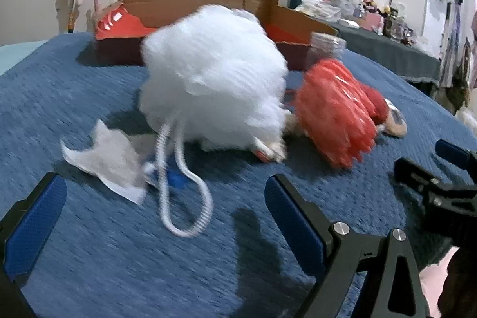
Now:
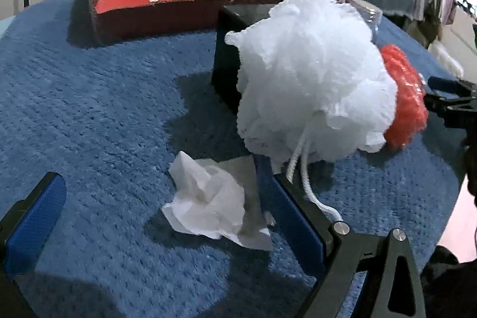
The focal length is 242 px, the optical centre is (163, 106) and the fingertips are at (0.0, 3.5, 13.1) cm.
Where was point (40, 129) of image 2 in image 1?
[29, 103]
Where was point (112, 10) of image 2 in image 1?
[107, 38]
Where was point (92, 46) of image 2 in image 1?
[91, 65]
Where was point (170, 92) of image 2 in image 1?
[126, 97]
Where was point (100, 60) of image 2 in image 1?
[91, 74]
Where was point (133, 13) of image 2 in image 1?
[123, 42]
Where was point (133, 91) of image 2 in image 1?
[100, 93]
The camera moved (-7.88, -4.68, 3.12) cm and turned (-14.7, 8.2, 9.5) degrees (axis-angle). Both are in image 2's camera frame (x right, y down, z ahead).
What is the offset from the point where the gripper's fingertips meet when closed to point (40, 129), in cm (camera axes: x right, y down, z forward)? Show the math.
Match in image 1: (29, 103)
Lens distortion: too large to triangulate
Depth by eye ~ 16.0 cm
Right of the camera ~ -9.0 cm
Down from the camera ~ 1.7 cm
From the fingertips = (right, down, depth) - fingertips = (-9.0, 1.7, 16.0) - (0.0, 3.5, 13.1) = (-9.0, -1.8, 2.9) cm
Between the fingers? no
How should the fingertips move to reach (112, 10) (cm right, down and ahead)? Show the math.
Match in image 1: (107, 38)
Lens distortion: small
With the camera's turn undone = (107, 38) rotated by (14.7, -8.2, -9.5) degrees = (42, -26)
Disparity in x = 42 - 112 = -70 px
Pixels from centre = 42 - 163 = -121 px
Depth = (focal length * move right - pixels from centre * move ahead) / disparity = (242 * (-7.88) - (-121) * 3.12) / (-70) = (-1906.96 - (-377.52)) / (-70) = -1529.44 / (-70) = 21.8 cm
Right of the camera ~ -5.0 cm
Down from the camera ~ -9.3 cm
From the fingertips = (right, down, depth) - fingertips = (-5.0, -9.3, 21.8) - (0.0, 3.5, 13.1) = (-5.0, -12.8, 8.7) cm
Between the fingers? no
